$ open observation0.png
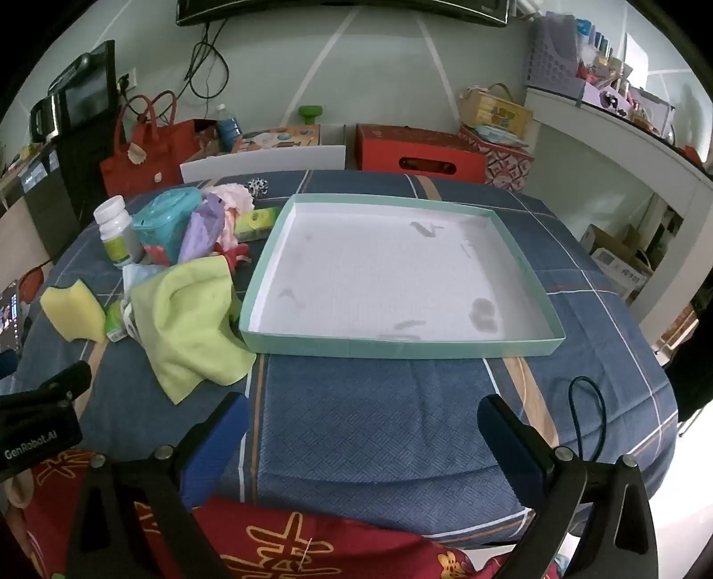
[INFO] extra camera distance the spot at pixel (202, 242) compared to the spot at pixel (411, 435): 0.050m
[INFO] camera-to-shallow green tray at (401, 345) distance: 0.210m
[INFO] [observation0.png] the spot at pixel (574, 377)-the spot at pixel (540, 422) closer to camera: The spot at pixel (540, 422)
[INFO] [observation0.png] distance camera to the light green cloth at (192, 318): 0.184m
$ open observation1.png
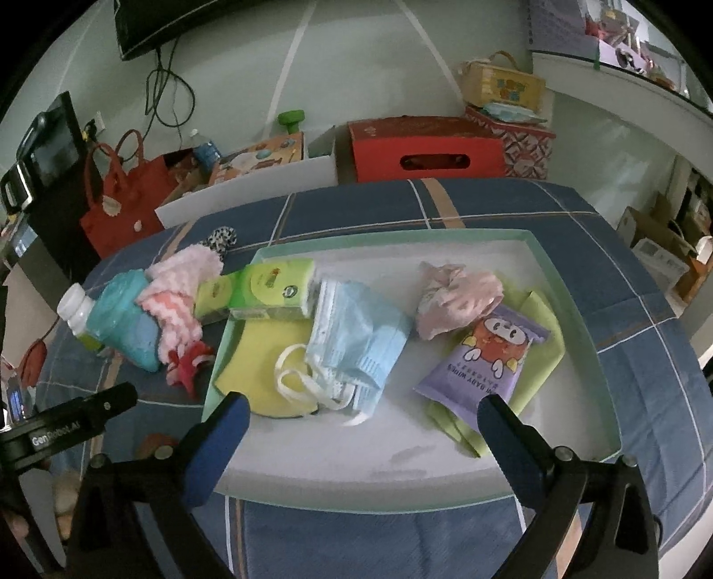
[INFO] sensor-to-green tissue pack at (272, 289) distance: 0.194m
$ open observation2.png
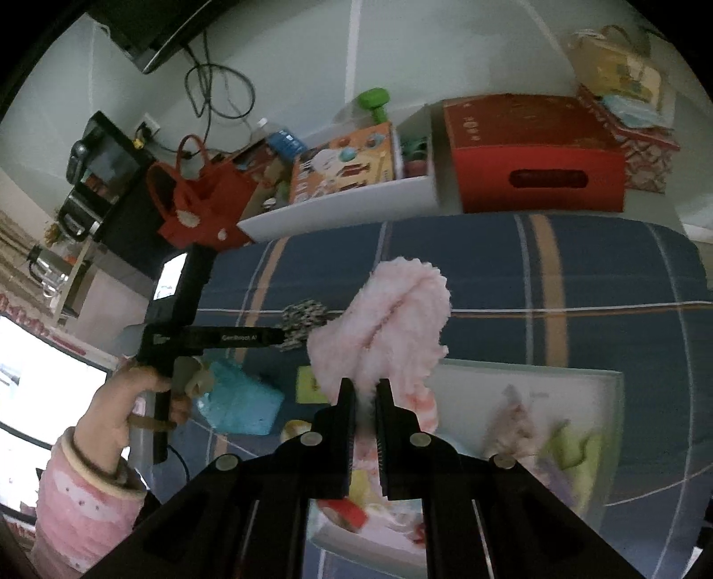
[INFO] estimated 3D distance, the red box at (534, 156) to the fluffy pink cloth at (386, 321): 0.406m
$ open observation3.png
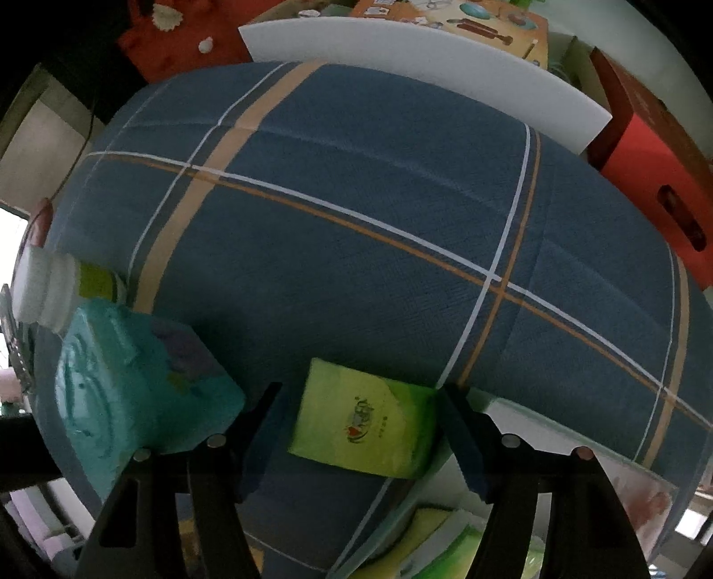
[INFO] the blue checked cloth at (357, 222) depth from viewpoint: 0.152m
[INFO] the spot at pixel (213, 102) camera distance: 0.178m
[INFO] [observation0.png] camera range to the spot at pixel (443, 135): 0.706m
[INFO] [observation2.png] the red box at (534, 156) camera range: 0.318m
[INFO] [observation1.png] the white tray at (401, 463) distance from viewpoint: 0.162m
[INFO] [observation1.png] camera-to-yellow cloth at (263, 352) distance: 0.191m
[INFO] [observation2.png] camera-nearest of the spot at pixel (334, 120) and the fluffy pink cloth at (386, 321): The fluffy pink cloth at (386, 321)
